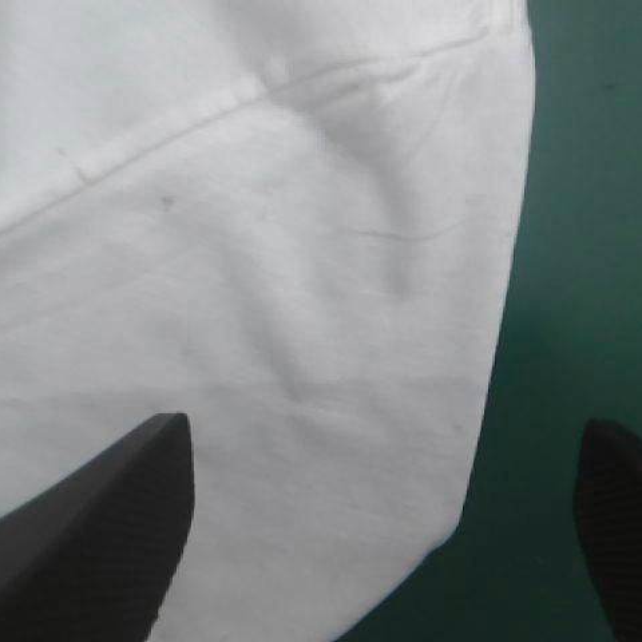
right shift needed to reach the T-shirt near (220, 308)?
no
